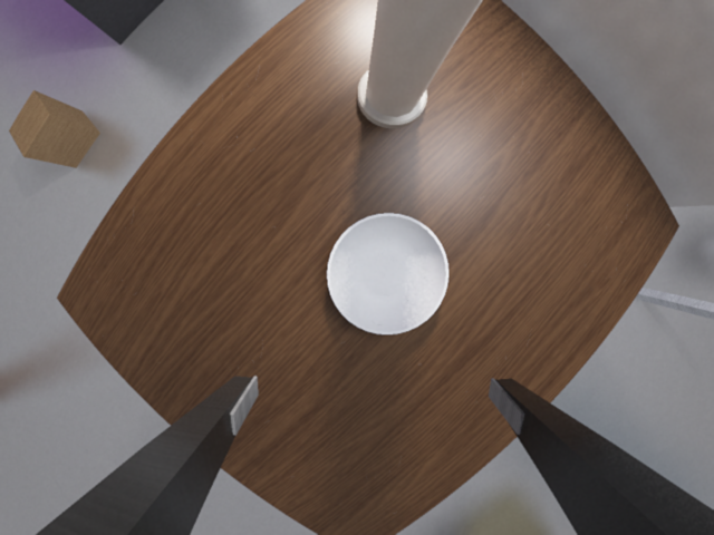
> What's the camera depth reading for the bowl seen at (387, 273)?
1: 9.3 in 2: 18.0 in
2
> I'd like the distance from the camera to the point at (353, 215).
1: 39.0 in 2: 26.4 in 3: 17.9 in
3
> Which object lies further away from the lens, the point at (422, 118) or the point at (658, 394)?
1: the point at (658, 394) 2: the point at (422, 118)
1
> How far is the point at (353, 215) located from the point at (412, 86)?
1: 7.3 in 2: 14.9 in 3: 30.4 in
1
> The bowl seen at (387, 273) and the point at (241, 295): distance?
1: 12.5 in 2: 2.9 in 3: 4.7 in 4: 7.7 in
4
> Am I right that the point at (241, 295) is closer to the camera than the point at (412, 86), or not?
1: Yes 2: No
2
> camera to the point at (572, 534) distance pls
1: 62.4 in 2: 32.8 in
1
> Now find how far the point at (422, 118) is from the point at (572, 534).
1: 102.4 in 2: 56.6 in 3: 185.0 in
1
